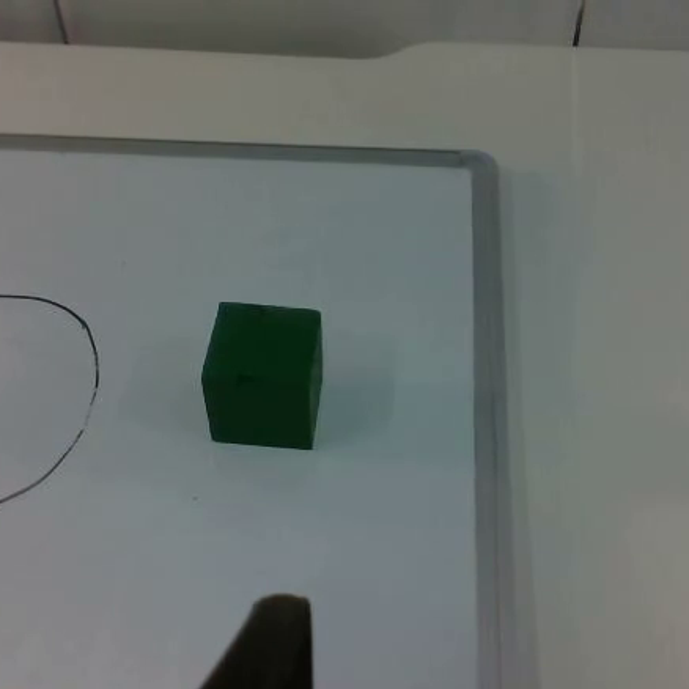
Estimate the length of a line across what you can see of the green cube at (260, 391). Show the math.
True size ≈ 6.8 cm
Opposite edges: (256, 446), (268, 306)
Apparent size = sqrt((268 - 256)^2 + (446 - 306)^2) = 141 px
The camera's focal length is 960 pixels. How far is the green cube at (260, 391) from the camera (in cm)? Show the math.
Depth = focal length * true size / apparent size = 960 * 6.8 / 141 = 46.3 cm
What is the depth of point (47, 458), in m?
0.47
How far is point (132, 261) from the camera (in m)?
0.56
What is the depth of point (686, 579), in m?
0.42
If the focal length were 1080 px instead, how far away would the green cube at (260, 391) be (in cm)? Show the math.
Depth = focal length * true size / apparent size = 1080 * 6.8 / 141 = 52.1 cm
